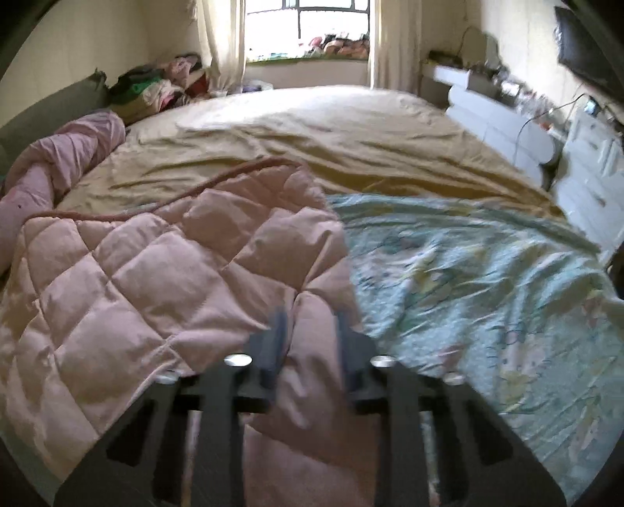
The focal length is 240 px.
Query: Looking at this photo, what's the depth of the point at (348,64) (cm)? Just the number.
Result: 178.5
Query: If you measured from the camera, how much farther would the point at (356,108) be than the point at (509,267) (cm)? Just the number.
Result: 48.7
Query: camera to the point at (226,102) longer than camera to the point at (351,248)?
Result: yes
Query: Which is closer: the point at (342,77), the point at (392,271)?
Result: point at (392,271)
